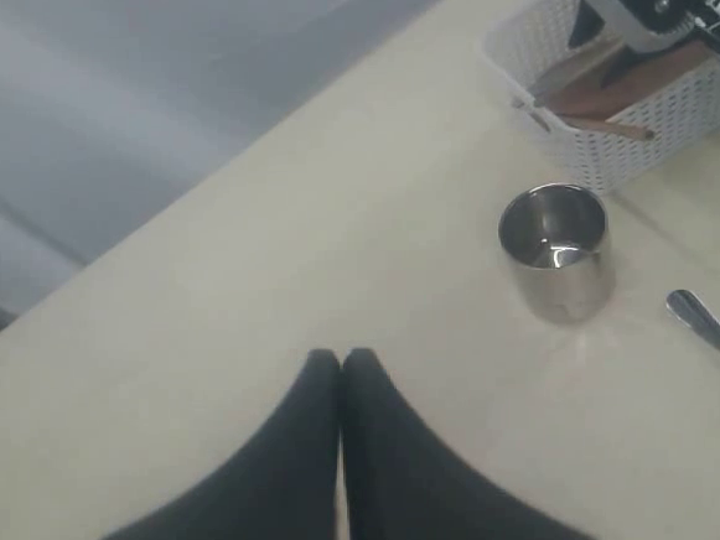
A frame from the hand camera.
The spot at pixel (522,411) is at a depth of 14.9 in.
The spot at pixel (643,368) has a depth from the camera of 15.2 in.
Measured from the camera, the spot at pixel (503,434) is 14.7 in away.
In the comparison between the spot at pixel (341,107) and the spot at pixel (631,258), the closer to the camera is the spot at pixel (631,258).
